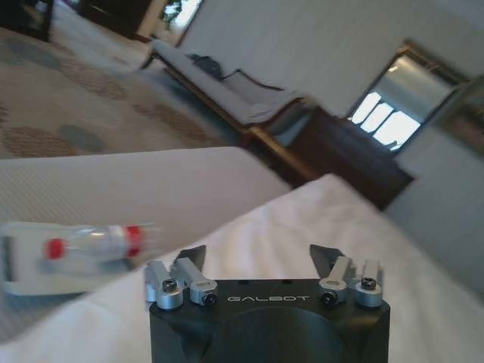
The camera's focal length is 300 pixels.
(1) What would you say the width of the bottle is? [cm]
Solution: Approx. 5.9 centimeters
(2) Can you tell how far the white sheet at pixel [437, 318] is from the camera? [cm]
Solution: Approx. 82.4 centimeters
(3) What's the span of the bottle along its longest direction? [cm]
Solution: Approx. 19.7 centimeters
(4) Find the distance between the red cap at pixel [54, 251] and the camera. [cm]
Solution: Approx. 45.0 centimeters
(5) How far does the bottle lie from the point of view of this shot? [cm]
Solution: Approx. 50.0 centimeters
